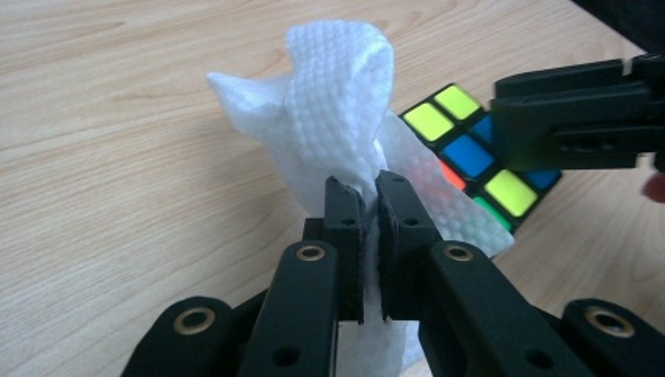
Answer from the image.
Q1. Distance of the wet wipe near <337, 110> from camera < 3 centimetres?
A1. No.

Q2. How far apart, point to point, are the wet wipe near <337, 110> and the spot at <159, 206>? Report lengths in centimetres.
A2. 11

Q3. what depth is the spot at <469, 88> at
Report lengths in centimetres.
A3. 23

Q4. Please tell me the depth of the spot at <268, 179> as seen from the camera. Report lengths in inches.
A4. 6

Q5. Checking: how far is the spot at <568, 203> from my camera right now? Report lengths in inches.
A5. 8

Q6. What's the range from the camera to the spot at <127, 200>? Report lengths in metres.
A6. 0.15

